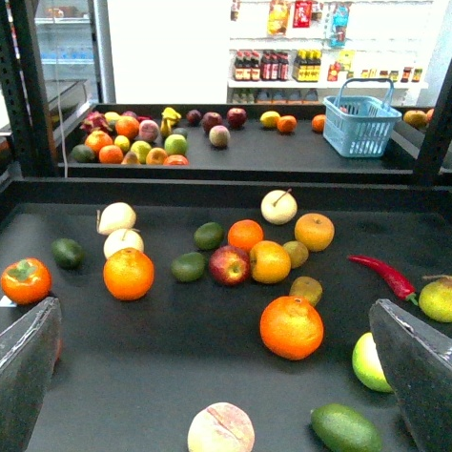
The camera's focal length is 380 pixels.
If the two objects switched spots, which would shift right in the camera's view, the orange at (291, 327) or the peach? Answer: the peach
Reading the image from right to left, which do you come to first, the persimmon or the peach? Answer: the peach
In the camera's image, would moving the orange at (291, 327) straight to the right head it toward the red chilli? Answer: yes
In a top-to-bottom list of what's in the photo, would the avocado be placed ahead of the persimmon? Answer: no
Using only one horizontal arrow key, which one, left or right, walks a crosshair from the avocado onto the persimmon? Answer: left
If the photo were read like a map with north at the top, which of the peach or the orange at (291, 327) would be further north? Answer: the orange
